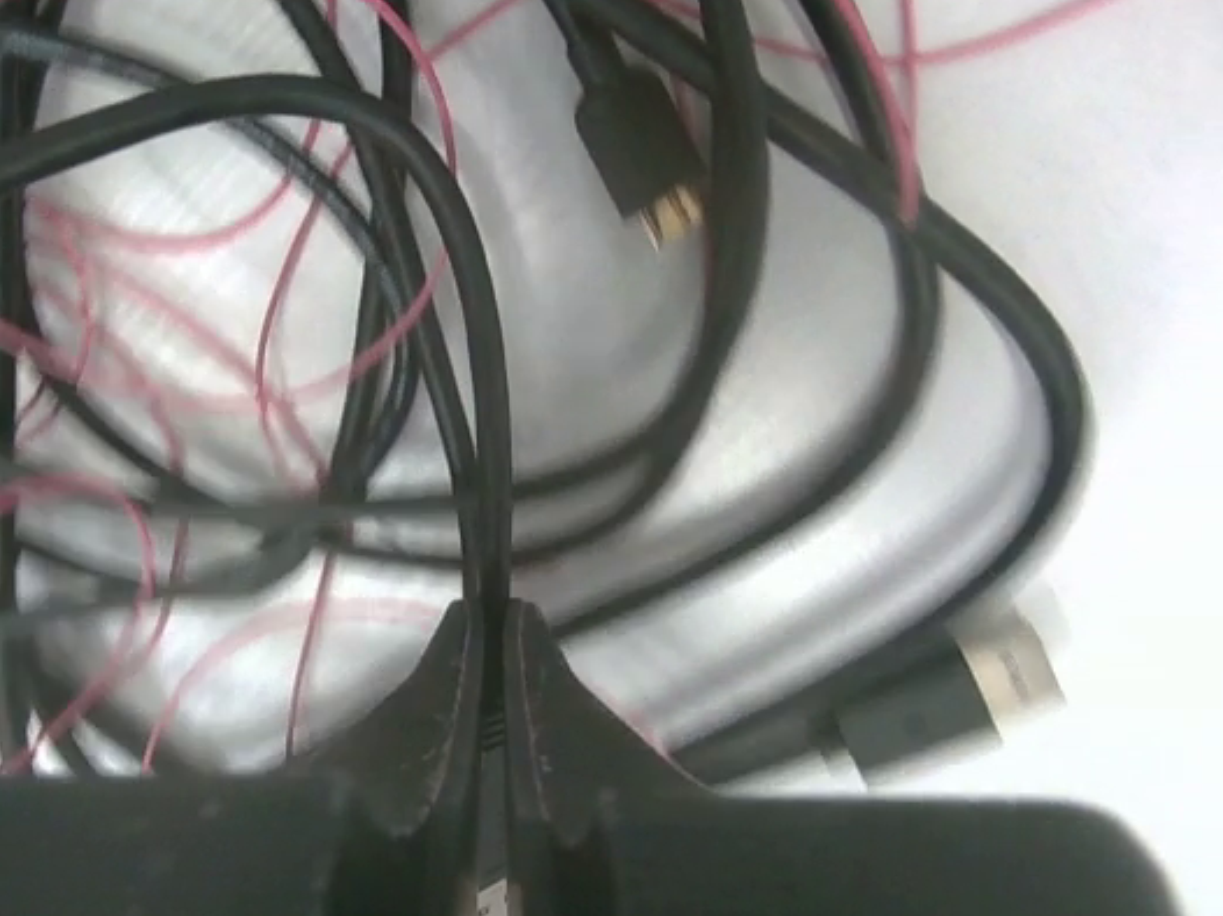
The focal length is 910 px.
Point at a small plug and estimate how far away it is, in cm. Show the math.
Pixel: (631, 129)
Edge pixels: (607, 80), (685, 236)
Size in pixels = √((685 - 607)² + (236 - 80)²) = 174 px
Physical size ≈ 2.8 cm
Distance from the camera = focal length × physical size / size in pixels = 910 × 2.8 / 174 = 14.6 cm
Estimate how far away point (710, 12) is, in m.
0.138
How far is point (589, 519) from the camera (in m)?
0.169
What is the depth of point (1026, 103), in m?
0.146
